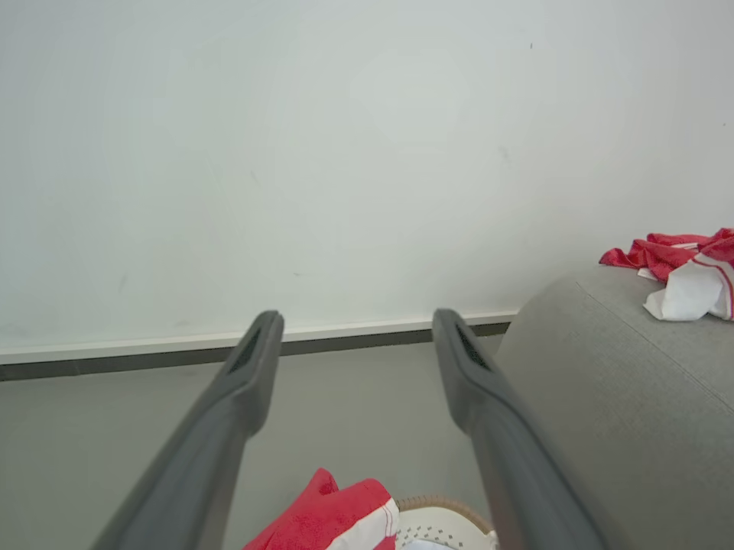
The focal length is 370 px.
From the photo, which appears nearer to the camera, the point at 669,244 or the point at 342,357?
the point at 669,244

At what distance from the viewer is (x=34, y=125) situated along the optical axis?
0.433 metres

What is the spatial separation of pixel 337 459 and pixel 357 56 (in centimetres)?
61.0

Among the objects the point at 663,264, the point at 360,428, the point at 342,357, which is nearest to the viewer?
the point at 663,264

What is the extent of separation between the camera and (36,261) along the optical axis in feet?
1.686

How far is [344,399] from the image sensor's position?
0.701 m

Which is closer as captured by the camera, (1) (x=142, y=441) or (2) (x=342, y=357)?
(1) (x=142, y=441)

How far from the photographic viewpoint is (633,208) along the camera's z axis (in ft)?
2.797

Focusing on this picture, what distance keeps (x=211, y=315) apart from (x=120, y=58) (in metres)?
0.405

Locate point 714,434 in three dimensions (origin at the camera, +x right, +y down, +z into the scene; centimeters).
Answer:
(35.2, 16.1, 36.7)

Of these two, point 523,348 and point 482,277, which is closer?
point 523,348

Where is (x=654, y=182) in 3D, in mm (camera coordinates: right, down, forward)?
(626, -201, 827)

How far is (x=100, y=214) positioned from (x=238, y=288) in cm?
23.6

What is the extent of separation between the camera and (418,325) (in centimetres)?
83.3

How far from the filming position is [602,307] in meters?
0.503

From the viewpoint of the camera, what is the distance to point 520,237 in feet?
2.607

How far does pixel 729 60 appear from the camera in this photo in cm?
71.0

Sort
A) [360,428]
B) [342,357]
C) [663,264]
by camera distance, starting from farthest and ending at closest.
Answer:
[342,357]
[360,428]
[663,264]

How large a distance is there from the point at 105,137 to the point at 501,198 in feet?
2.135

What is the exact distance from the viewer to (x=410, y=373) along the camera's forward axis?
78.8 cm

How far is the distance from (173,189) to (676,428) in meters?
0.690

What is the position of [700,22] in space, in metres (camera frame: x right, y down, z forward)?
(0.580, -0.440, 0.648)

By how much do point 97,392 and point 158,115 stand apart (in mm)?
481
